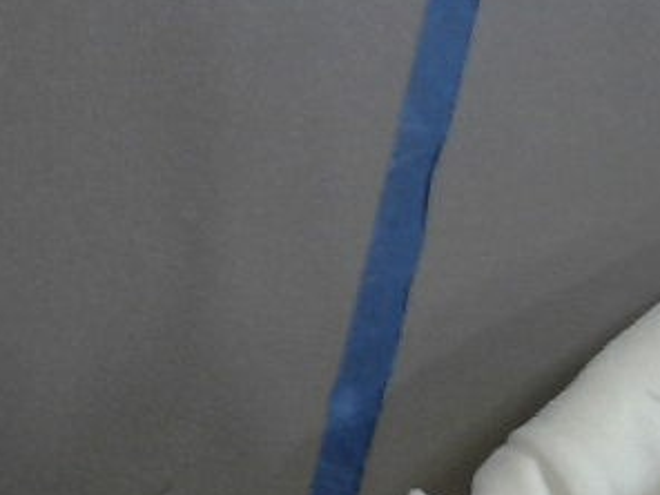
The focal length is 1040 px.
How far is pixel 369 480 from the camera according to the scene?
0.173m

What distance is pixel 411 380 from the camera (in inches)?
6.97

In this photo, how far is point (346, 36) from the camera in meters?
0.175

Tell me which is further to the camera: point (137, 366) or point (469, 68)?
point (469, 68)

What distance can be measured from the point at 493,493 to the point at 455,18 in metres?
0.082

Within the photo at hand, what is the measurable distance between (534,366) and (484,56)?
2.23 inches

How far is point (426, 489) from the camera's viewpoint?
17.7 centimetres

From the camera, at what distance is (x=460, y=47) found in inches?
7.27

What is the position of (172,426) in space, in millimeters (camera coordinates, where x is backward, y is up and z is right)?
(-160, -28, -24)

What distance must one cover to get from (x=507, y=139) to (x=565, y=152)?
0.013m

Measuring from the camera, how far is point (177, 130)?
162mm

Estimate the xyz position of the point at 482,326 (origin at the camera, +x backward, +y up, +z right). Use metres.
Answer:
(-0.184, -0.014, 0.027)

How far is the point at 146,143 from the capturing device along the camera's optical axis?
16.0 cm

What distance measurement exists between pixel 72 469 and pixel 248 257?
1.66 inches

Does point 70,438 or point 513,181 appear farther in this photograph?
point 513,181

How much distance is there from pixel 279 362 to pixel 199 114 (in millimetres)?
41

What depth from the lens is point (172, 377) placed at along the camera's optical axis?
16.0 cm

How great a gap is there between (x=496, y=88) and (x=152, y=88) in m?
0.063

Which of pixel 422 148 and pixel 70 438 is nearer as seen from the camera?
pixel 70 438

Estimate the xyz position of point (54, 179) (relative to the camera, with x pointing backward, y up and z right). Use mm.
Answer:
(-154, 10, -41)

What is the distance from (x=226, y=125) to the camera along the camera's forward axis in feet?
0.542
